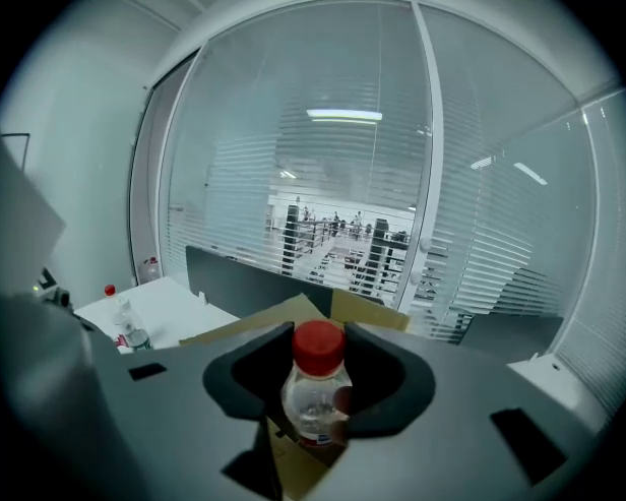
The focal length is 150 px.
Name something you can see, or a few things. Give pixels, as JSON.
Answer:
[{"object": "bottle", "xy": [316, 388]}]

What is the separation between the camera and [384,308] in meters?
0.269

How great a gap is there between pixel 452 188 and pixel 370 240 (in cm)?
28.0

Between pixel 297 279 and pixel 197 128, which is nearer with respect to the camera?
pixel 297 279

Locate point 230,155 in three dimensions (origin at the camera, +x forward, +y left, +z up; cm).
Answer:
(51.0, 33.3, 37.5)

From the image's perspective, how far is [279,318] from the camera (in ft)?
1.018

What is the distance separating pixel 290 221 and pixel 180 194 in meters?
0.658

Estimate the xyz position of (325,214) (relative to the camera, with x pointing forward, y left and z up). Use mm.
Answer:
(456, -38, 108)

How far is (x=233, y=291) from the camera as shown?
21.27 inches

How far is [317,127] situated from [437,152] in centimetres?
35.6

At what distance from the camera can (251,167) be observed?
0.500 metres

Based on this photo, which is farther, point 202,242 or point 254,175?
point 202,242

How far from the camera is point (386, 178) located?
1.238 feet

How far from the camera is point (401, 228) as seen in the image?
1.292 feet

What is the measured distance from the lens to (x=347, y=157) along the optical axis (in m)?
0.397

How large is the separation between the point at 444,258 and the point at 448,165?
0.855 ft

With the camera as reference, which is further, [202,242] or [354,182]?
[202,242]

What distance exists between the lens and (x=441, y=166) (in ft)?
0.965
